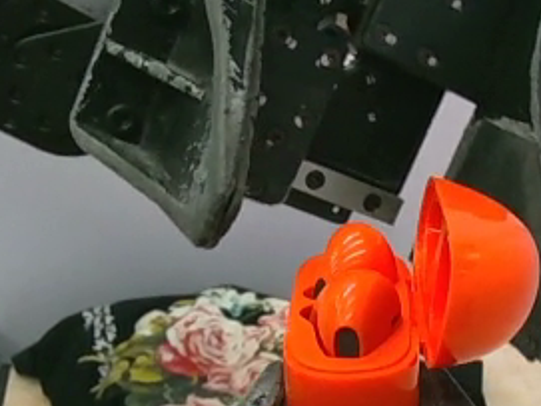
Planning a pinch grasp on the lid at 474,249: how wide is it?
1.9 centimetres
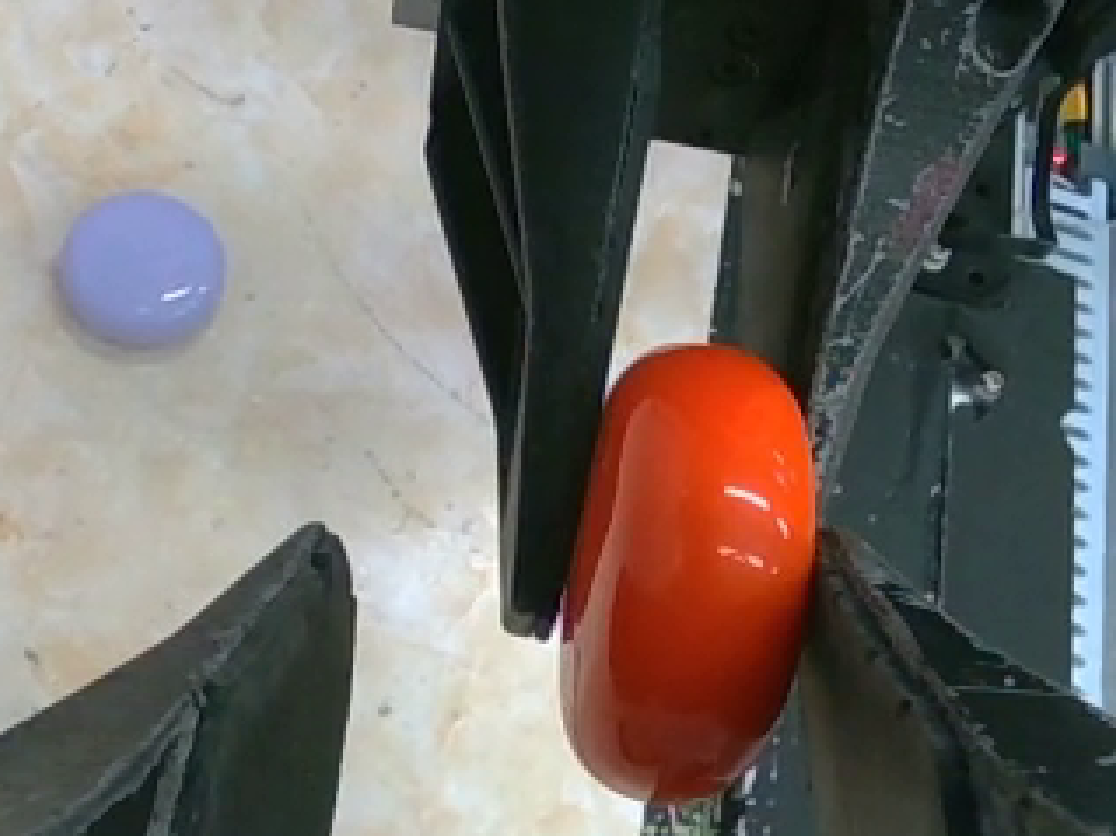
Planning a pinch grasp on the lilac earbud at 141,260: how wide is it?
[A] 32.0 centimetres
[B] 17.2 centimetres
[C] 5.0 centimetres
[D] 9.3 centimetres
C
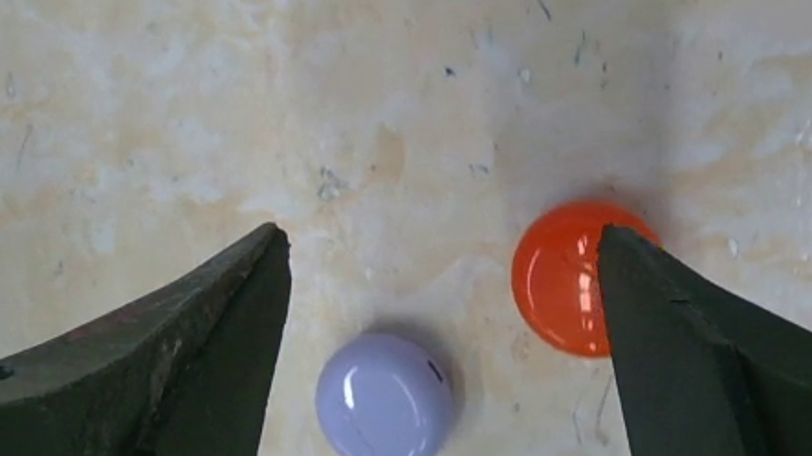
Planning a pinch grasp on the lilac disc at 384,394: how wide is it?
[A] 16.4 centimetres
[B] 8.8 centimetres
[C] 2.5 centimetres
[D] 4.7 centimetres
D
